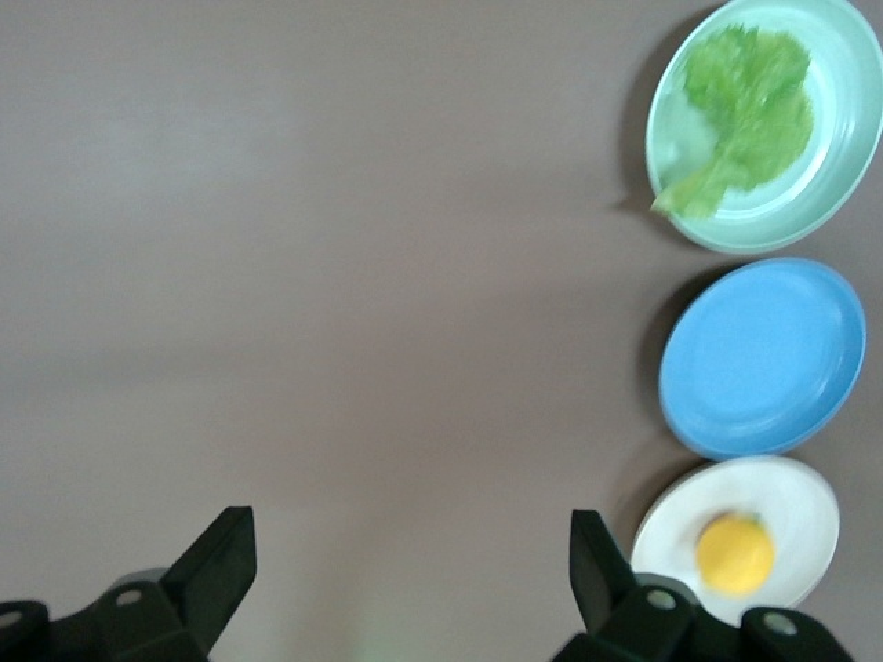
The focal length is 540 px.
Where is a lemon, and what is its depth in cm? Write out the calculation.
Location: (734, 550)
Edge pixels: (723, 592), (747, 517)
Size in pixels = √((747 − 723)² + (592 − 517)²) = 79 px
Actual size ≈ 8.2 cm
Distance = focal length × actual size ÷ size in pixels = 540 × 8.2 ÷ 79 = 56.1 cm
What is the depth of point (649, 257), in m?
0.48
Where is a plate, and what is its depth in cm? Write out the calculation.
Location: (765, 355)
Edge pixels: (682, 440), (844, 278)
Size in pixels = √((844 − 682)² + (440 − 278)²) = 229 px
Actual size ≈ 20.7 cm
Distance = focal length × actual size ÷ size in pixels = 540 × 20.7 ÷ 229 = 48.8 cm
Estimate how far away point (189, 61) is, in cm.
39.9
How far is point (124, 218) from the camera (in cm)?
43.1
